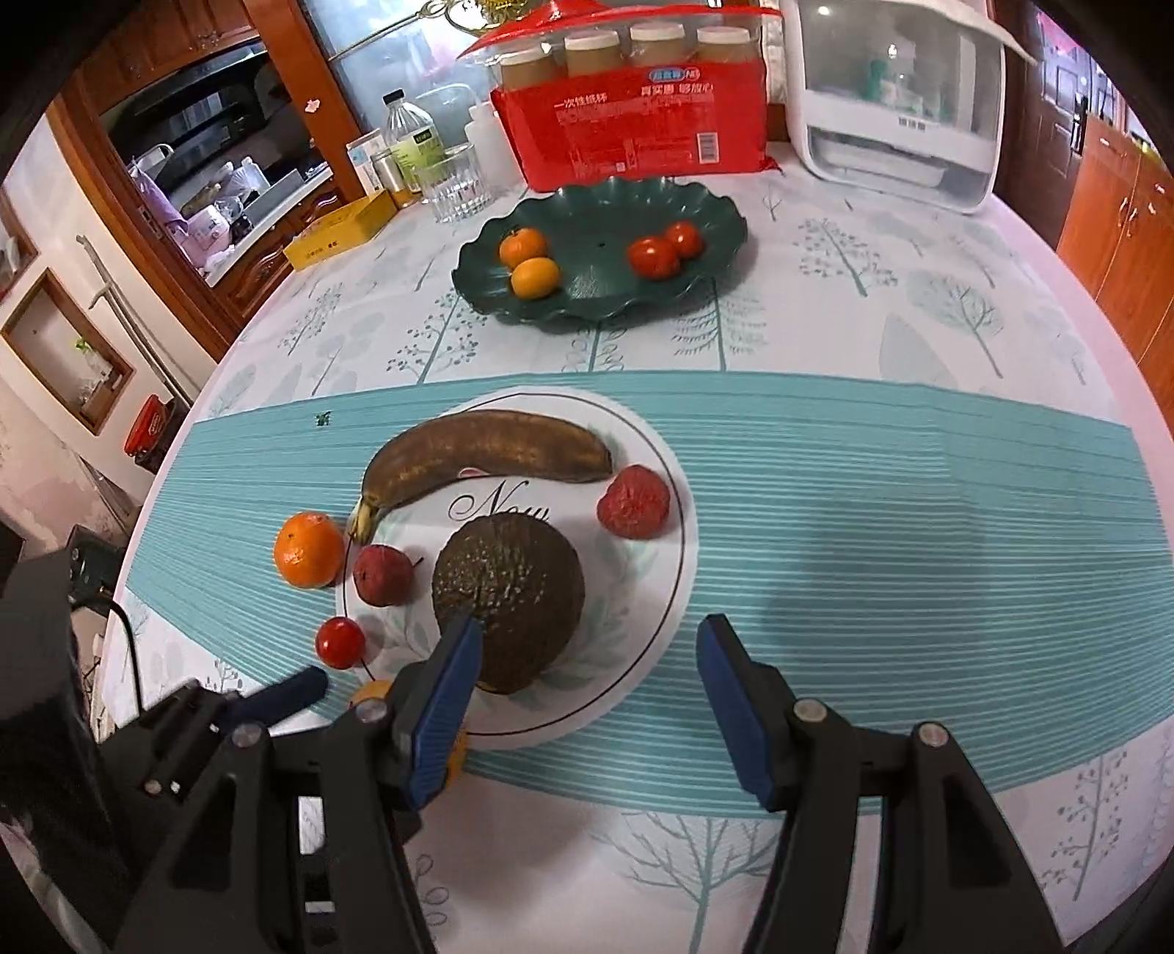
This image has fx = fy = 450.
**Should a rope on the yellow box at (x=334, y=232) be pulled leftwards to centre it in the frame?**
no

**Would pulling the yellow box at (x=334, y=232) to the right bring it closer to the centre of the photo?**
yes

